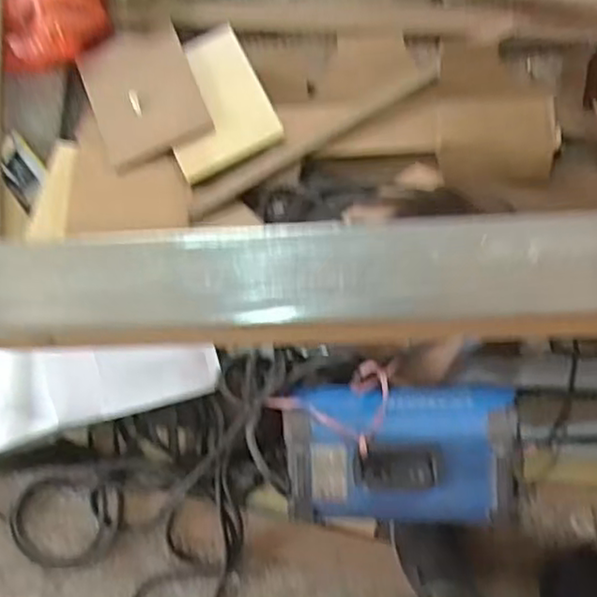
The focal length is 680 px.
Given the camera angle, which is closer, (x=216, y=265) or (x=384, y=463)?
(x=384, y=463)

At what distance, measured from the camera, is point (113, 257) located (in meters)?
1.219

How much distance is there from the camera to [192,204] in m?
1.205

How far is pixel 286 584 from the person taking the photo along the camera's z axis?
1.247 meters

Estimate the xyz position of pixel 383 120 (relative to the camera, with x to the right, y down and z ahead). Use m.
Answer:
(0.148, -0.309, 1.207)

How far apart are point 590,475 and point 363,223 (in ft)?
1.905

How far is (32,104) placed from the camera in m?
1.307

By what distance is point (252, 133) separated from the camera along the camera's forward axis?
1.216 meters

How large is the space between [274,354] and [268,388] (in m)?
0.060

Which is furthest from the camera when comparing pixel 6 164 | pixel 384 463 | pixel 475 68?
pixel 6 164

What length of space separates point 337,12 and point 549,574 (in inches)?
42.27

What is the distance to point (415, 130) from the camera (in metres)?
1.197

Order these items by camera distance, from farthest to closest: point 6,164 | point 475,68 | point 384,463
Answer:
point 6,164 > point 475,68 > point 384,463

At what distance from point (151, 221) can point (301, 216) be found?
10.49 inches

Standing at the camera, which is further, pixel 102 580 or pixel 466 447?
pixel 102 580

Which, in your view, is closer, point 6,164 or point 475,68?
point 475,68

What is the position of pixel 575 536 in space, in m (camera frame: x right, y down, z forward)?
(0.483, 0.414, 1.169)

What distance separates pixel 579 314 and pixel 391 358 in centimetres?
33.4

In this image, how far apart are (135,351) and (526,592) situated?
31.76 inches

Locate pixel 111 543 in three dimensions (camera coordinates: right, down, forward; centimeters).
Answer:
(-35.8, 47.0, 126.7)

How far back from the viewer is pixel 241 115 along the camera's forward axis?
1.223 m

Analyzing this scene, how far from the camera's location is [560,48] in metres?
1.215

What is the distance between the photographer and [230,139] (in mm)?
1216
